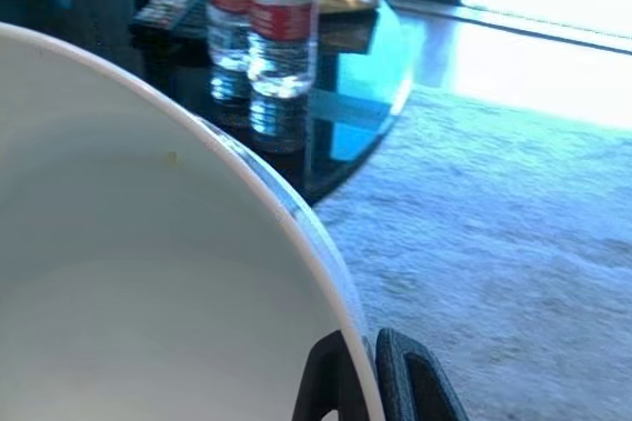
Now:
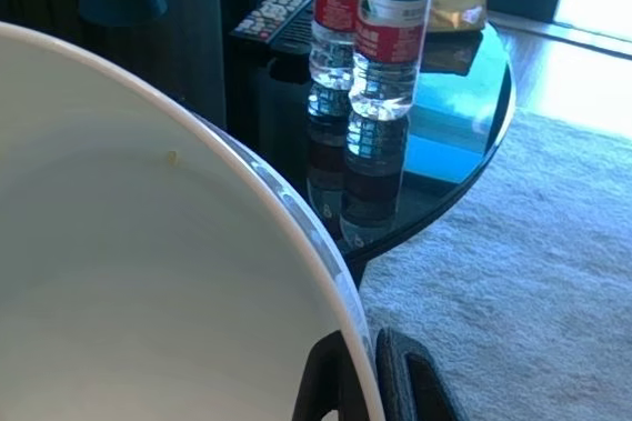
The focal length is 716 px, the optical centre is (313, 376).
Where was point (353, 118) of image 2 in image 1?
[255, 98]
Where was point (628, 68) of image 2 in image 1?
[534, 45]
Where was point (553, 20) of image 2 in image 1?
[460, 2]
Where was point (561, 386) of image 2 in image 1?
[484, 349]
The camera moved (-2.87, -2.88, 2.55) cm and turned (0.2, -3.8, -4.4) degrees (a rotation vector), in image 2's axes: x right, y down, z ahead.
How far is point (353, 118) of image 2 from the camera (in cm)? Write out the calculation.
Match in image 1: (255, 98)
Lens distortion: small
Corrected for the turn = (255, 98) rotated by (-0.2, 3.8, 4.4) degrees = (324, 100)
Parallax in x = 324 - 353 = -29 px
Pixels from centre = 324 - 313 = 11 px
Depth = (focal length · move right - pixels from centre · move ahead) / parallax = (716 · (-2.87) - 11 · 2.55) / (-29) = (-2054.92 - 28.05) / (-29) = -2082.97 / (-29) = 71.8 cm
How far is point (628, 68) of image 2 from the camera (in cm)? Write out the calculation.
Match in image 1: (534, 45)
Lens distortion: small
Corrected for the turn = (534, 45) rotated by (-0.2, 3.8, 4.4) degrees = (612, 60)
Parallax in x = 612 - 628 = -16 px
Pixels from centre = 612 - 313 = 299 px
Depth = (focal length · move right - pixels from centre · move ahead) / parallax = (716 · (-2.87) - 299 · 2.55) / (-16) = (-2054.92 - 762.45) / (-16) = -2817.37 / (-16) = 176.1 cm
